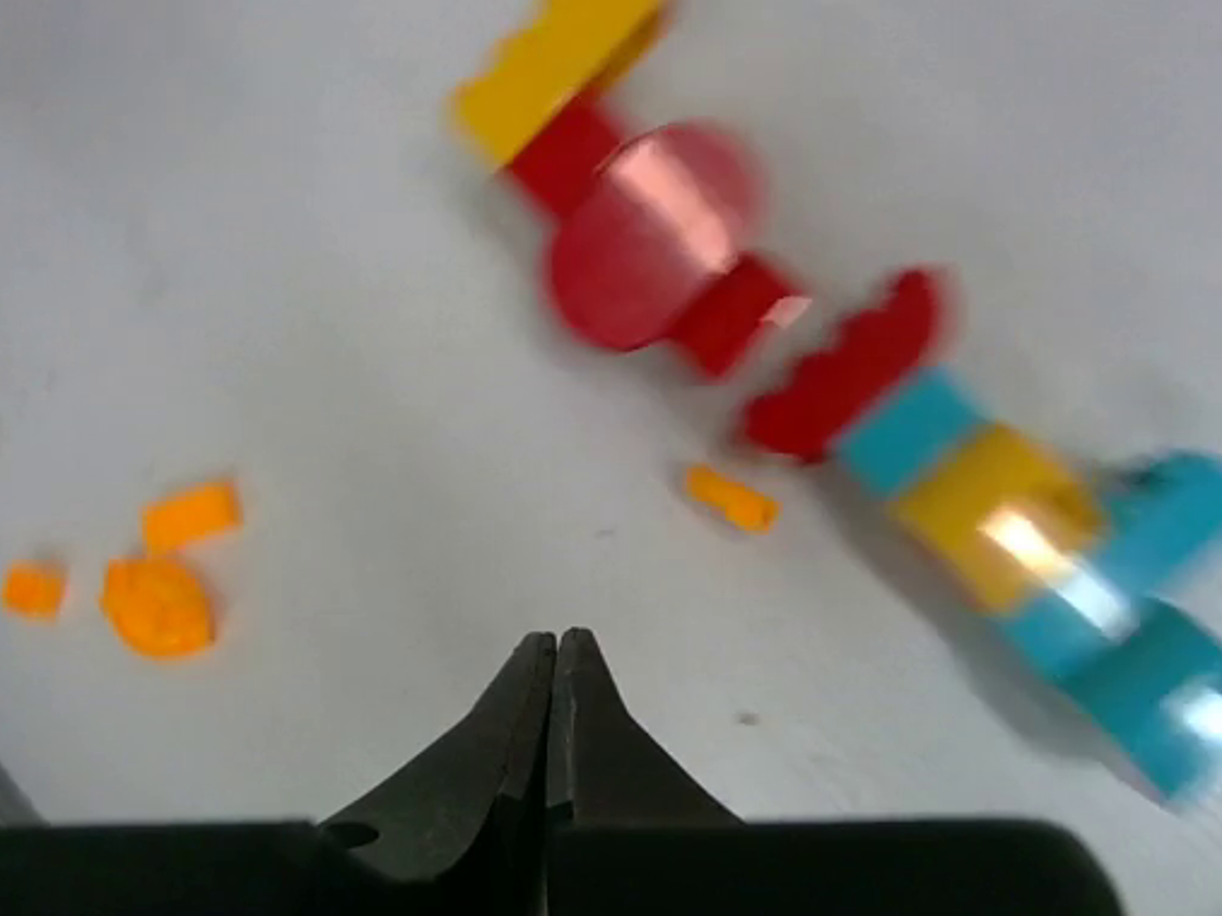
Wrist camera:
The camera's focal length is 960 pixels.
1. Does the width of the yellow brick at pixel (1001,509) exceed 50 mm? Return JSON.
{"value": false}
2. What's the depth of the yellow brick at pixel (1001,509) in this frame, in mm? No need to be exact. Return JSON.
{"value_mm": 213}
